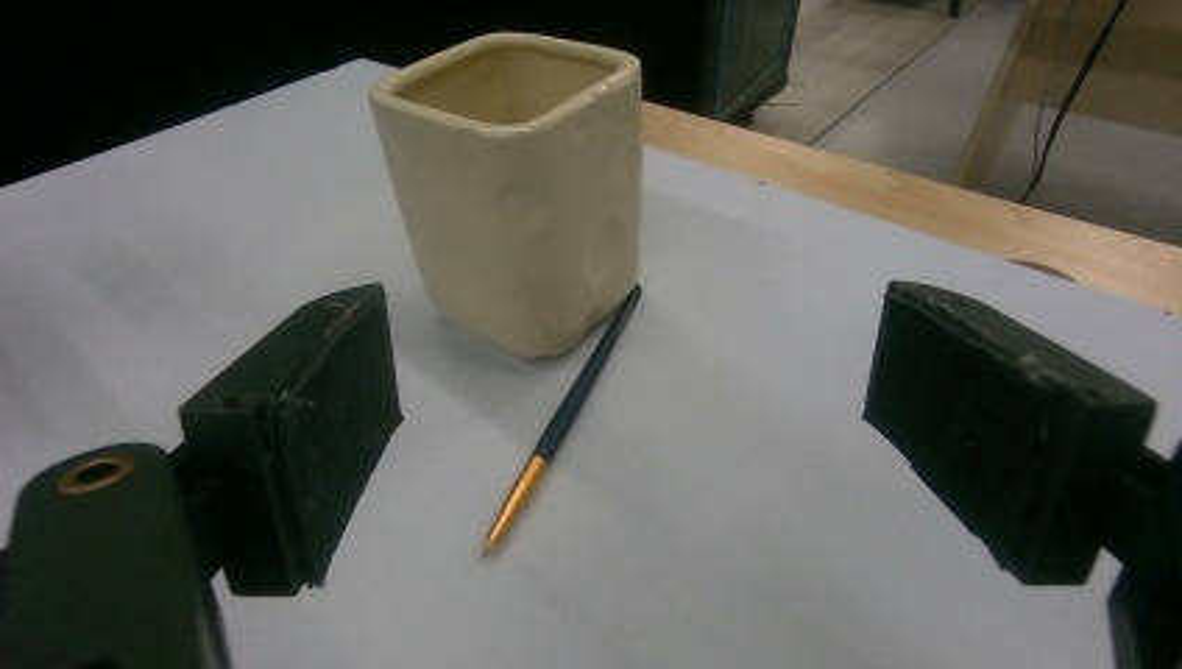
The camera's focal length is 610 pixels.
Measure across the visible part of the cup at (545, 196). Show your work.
Real span ≈ 9.5 cm
Opposite edges: (397, 196), (639, 196)
Span in the image = 639 - 397 = 242 px
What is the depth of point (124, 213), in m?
0.371
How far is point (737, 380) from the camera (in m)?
0.254
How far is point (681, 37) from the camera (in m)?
1.550
